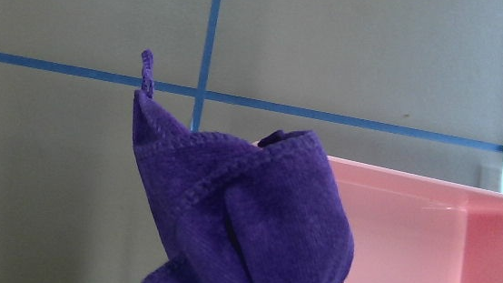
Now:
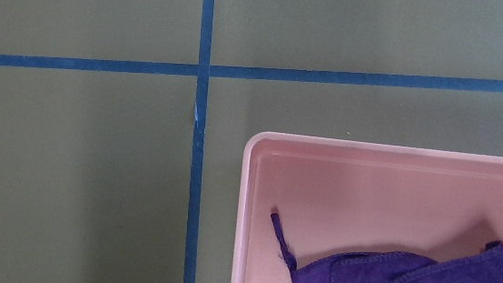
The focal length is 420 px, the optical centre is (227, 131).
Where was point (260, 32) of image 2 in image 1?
[244, 71]
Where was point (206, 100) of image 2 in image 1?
[200, 116]
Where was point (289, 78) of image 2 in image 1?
[262, 107]
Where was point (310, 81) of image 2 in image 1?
[277, 111]
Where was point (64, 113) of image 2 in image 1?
[85, 113]
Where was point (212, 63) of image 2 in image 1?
[207, 88]
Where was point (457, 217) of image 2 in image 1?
[367, 217]
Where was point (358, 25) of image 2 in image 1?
[312, 75]
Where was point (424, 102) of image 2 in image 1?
[352, 135]
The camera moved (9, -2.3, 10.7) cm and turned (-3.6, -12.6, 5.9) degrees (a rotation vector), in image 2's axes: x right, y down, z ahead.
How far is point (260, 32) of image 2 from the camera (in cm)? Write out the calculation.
Same point in image 1: (244, 71)
Lens distortion: small
Corrected for the turn = (244, 71) rotated by (3.6, 12.6, -5.9) degrees = (331, 35)
Shift in x = 331 - 260 = 71 px
Pixels from centre = 331 - 227 = 104 px
Depth = (focal length * move right - pixels from centre * move ahead) / shift = (420 * 9 - 104 * 10.7) / 71 = (3780 - 1112.8) / 71 = 2667.2 / 71 = 37.6 cm
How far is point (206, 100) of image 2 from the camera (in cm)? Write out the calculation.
Same point in image 1: (200, 116)
Lens distortion: small
Corrected for the turn = (200, 116) rotated by (3.6, 12.6, -5.9) degrees = (290, 87)
Shift in x = 290 - 206 = 84 px
Pixels from centre = 290 - 227 = 63 px
Depth = (focal length * move right - pixels from centre * move ahead) / shift = (420 * 9 - 63 * 10.7) / 84 = (3780 - 674.1) / 84 = 3105.9 / 84 = 37.0 cm
